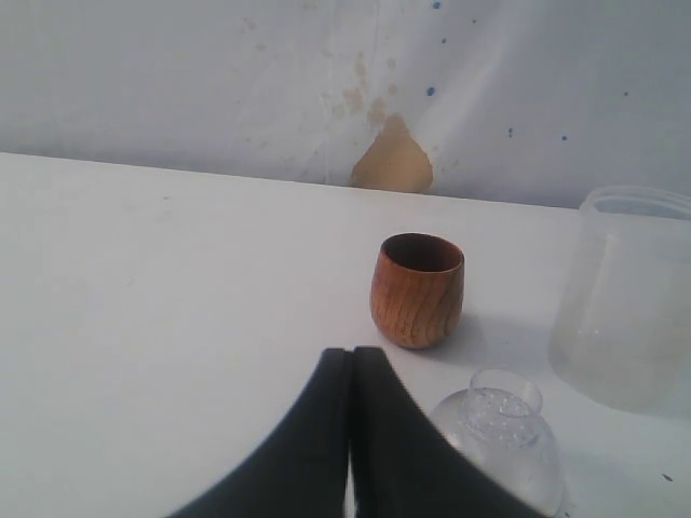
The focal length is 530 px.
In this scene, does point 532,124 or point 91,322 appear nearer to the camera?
point 91,322

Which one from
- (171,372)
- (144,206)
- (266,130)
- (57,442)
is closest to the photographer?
(57,442)

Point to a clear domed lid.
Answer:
(499, 437)

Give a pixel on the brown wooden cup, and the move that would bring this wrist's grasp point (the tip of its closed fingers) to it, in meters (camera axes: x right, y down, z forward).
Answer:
(418,289), offset (0.053, 0.008, 0.270)

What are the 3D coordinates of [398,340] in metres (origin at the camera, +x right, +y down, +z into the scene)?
(0.043, 0.083, 0.418)

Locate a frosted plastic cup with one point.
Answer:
[628, 297]

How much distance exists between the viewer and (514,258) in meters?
0.595

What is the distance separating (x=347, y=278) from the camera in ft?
1.733

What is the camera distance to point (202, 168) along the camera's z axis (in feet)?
2.581

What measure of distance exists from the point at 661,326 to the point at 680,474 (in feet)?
0.304

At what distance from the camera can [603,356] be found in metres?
0.380

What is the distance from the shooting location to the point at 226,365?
403 mm

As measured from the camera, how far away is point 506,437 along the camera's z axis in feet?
0.922

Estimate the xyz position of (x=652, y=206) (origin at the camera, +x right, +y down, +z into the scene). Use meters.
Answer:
(0.217, -0.020, 0.378)

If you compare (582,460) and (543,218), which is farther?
(543,218)

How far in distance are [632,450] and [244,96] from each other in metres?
0.602

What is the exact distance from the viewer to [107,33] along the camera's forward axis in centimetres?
70.9

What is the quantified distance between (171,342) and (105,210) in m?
0.275

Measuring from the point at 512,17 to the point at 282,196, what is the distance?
1.207ft

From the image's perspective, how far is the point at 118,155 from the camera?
2.584 ft
